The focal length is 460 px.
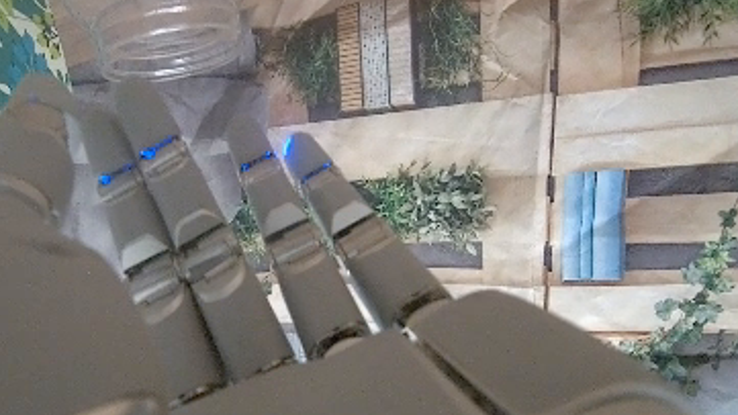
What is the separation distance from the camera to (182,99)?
660mm

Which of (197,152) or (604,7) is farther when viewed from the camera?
(197,152)

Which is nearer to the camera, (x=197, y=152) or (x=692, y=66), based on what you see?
(x=692, y=66)

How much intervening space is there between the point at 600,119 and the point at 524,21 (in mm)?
129

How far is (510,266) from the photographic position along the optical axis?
1.991 ft

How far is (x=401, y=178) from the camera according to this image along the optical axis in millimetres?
617

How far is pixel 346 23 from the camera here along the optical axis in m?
0.61

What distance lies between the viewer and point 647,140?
1.928 ft

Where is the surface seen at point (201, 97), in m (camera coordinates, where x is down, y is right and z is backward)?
(-0.152, -0.250, -0.657)

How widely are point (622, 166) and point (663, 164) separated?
3.8cm

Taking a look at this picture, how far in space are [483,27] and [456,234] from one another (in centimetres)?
22.3

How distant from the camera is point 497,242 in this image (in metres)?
0.61

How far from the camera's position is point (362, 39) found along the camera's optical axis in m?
0.60

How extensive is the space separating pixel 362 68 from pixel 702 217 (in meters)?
0.40

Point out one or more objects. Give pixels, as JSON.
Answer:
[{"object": "beaker", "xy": [168, 15]}]

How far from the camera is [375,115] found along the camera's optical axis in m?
0.61

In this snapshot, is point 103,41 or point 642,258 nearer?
point 103,41

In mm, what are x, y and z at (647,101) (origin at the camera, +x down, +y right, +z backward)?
(-99, 281, -582)
